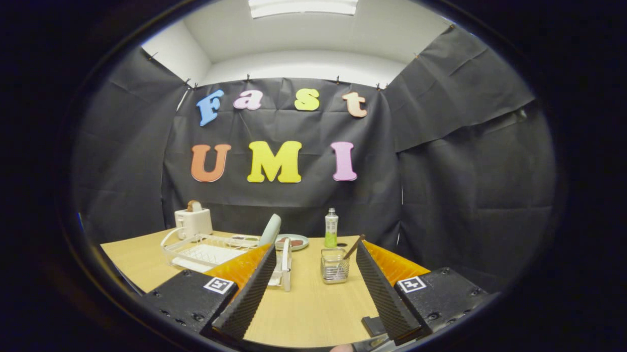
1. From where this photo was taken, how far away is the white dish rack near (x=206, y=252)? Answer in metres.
0.45 metres.
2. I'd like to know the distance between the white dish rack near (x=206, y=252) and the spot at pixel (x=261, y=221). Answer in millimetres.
523 millimetres.
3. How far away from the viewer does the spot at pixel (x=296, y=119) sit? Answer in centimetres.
111 centimetres.
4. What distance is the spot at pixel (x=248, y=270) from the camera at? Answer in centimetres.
9 centimetres.
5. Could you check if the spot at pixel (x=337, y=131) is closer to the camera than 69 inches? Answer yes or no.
Yes.
